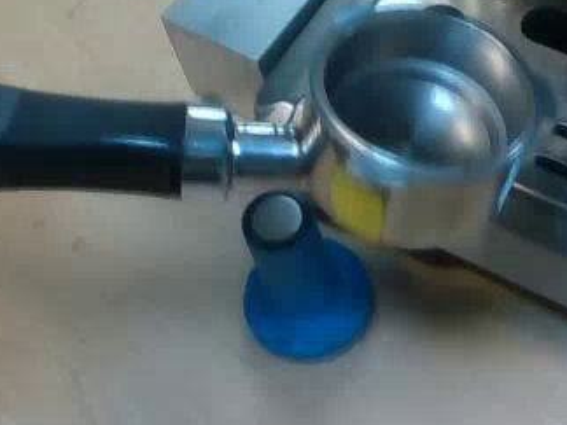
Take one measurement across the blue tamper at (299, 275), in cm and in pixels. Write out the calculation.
Real span ≈ 4.6 cm
Edge pixels: (248, 277), (367, 274)
Span in the image = √((367 - 248)² + (277 - 274)²) = 119 px
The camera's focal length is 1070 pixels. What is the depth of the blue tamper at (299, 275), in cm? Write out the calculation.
Distance from the camera = focal length · real span / span in the image = 1070 · 4.6 / 119 = 41.4 cm
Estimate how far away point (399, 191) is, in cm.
26.3
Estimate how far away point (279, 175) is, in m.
0.28
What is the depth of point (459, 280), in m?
0.42
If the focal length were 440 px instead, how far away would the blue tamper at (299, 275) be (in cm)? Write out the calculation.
Distance from the camera = focal length · real span / span in the image = 440 · 4.6 / 119 = 17.0 cm
